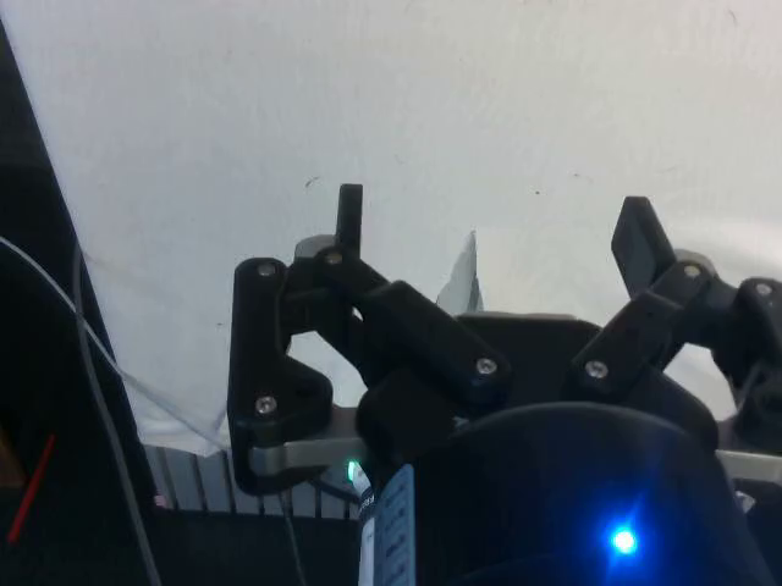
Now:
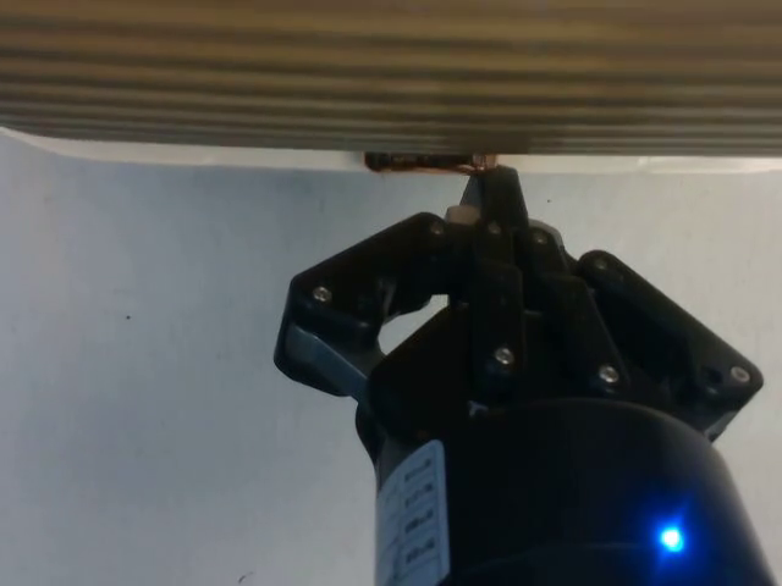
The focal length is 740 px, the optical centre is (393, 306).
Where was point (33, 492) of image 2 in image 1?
[136, 85]
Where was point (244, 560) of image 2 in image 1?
[310, 164]
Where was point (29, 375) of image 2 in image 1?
out of view
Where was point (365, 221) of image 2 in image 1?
out of view
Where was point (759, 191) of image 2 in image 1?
out of view
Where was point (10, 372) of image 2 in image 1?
out of view
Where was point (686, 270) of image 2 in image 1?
out of view
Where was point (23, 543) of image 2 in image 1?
[127, 135]
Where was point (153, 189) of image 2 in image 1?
out of view
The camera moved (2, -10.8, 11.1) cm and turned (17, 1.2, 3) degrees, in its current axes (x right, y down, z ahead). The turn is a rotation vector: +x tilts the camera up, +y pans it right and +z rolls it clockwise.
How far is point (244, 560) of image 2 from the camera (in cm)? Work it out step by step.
Same point in image 1: (310, 164)
Lens distortion: small
Corrected for the turn = (310, 164) rotated by (-17, -1.2, -3) degrees = (294, 390)
Disparity in y = 390 - 560 = -170 px
Pixels from centre = 390 - 306 = 84 px
Depth = (focal length × move down - pixels from centre × move ahead) / disparity = (740 × (-10.8) - 84 × 11.1) / (-170) = (-7992 - 932.4) / (-170) = -8924.4 / (-170) = 52.5 cm
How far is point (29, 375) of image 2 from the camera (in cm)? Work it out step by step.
Same point in image 1: out of view, so can't triangulate
Depth by eye ≈ 45.2 cm
